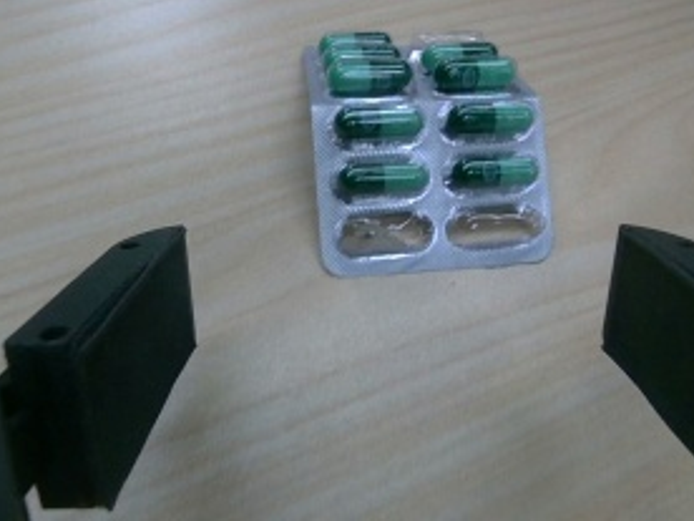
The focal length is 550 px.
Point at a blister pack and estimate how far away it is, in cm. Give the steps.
Location: (428, 122)
Edges: (315, 157), (540, 139)
Span in pixels = sqrt((540 - 315)^2 + (157 - 139)^2) = 226 px
Physical span: about 5.6 cm
Distance from the camera = focal length * physical span / span in pixels = 550 * 5.6 / 226 = 13.6 cm
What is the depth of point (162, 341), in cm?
8.3
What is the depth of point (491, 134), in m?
0.132
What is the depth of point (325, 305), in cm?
12.4
